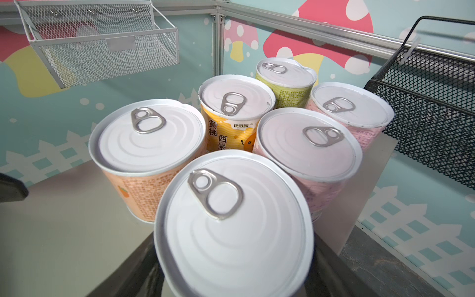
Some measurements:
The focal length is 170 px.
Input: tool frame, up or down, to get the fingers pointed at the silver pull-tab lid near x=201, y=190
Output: In the gripper's frame, pointing straight at the silver pull-tab lid near x=201, y=190 requires the gripper to move up.
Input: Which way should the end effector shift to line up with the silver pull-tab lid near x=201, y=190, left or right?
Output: Should be left.
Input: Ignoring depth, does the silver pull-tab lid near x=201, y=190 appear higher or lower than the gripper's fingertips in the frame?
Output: In the frame, the silver pull-tab lid near x=201, y=190 appears higher than the gripper's fingertips.
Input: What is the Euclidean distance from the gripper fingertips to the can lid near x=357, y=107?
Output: The fingertips are 16.0 centimetres from the can lid near x=357, y=107.
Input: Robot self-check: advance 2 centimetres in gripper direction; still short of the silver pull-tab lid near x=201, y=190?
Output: no
